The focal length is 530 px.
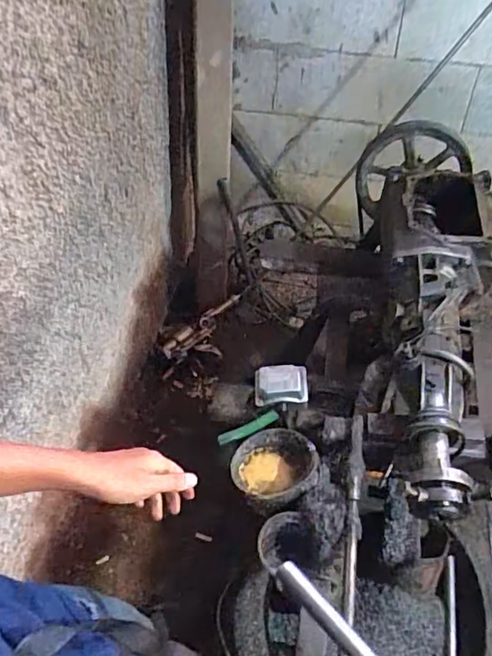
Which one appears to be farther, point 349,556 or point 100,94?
point 100,94

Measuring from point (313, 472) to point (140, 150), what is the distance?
1095 mm

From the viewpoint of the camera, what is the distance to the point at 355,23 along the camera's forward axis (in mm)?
1504

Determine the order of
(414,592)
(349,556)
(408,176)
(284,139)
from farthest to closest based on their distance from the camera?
(284,139) → (414,592) → (408,176) → (349,556)

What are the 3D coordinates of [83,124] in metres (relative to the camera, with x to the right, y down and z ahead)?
(-0.341, -0.423, 1.215)

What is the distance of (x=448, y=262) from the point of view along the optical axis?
86.2 cm

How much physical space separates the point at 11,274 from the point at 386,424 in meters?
0.736

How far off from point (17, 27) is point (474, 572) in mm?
1332

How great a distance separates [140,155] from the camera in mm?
1512

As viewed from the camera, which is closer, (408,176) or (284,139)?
(408,176)

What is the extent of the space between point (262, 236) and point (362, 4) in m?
0.821

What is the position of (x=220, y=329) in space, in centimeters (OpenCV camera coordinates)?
(-8.4, 1.2, 186.2)

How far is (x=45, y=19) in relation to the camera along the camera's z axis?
3.457 ft

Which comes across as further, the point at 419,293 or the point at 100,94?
the point at 100,94

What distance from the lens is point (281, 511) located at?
731 mm

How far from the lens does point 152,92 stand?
5.094ft

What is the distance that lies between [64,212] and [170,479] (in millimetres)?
800

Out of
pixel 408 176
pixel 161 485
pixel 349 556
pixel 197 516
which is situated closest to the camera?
pixel 161 485

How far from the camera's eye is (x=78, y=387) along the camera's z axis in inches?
52.96

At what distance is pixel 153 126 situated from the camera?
1.569m

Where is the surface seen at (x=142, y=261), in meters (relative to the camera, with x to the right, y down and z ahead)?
(-0.300, -0.187, 1.629)

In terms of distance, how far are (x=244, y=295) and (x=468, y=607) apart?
1.135m

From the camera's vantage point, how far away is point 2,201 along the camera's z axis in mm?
1004
